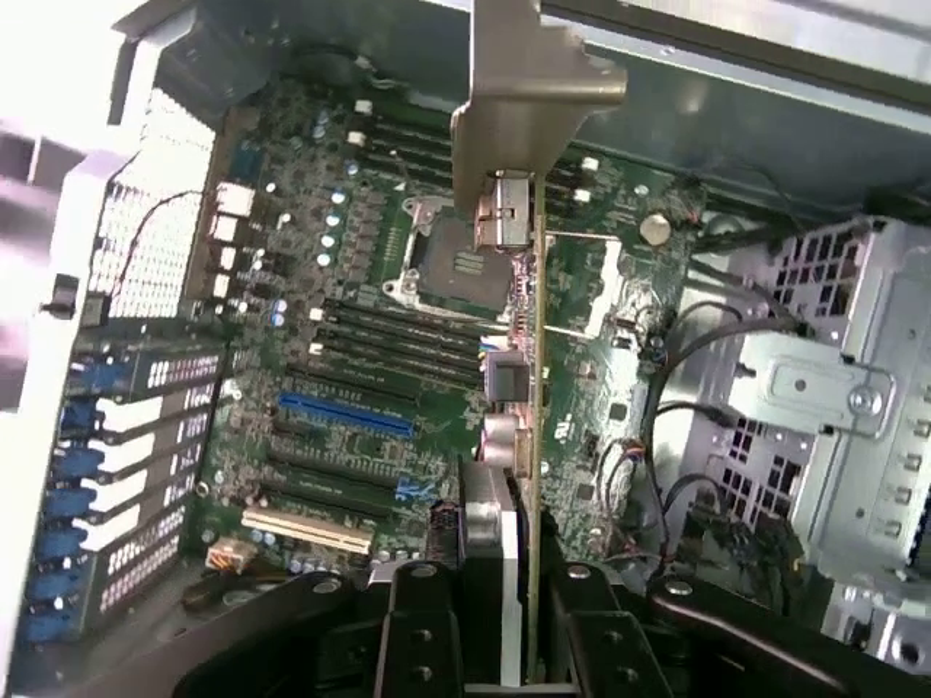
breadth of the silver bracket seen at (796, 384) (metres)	0.047
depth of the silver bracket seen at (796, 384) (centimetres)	30.4
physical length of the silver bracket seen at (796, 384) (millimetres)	83
